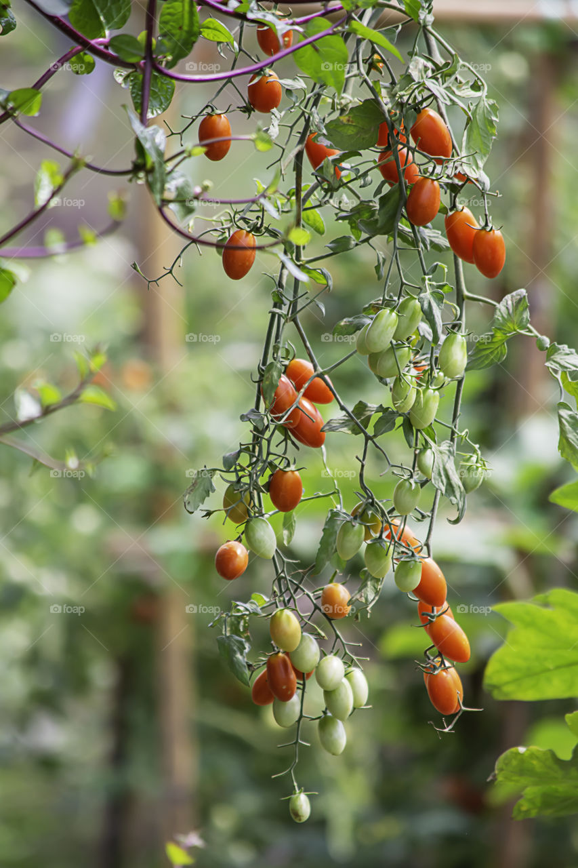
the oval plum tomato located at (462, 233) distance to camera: 820 mm
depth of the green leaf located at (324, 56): 750 mm
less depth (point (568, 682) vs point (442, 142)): Point (442, 142)
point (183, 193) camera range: 723 mm
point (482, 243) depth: 809 mm
